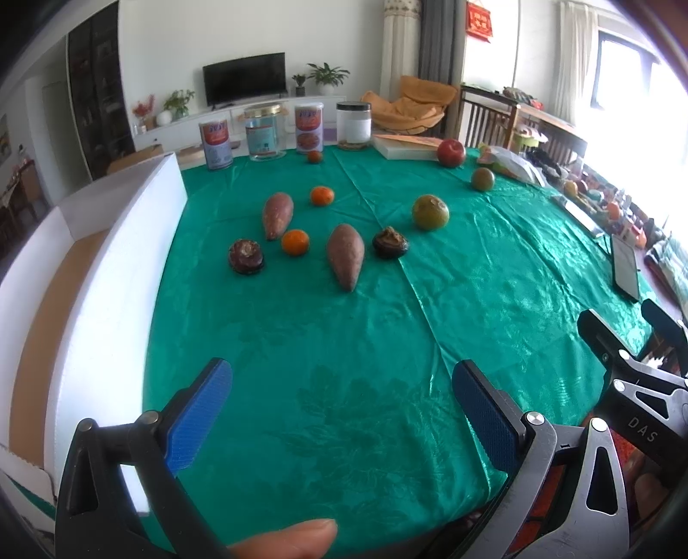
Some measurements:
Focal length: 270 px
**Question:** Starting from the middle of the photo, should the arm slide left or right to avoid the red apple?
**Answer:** Left

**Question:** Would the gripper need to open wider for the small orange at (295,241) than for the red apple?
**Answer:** No

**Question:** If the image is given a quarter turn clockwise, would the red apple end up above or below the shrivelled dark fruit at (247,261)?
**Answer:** Below

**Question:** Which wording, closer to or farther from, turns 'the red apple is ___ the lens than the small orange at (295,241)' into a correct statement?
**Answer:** Farther from

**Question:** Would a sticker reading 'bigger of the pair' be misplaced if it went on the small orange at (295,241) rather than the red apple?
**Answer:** Yes

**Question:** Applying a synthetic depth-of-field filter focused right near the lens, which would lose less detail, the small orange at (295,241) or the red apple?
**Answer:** The small orange

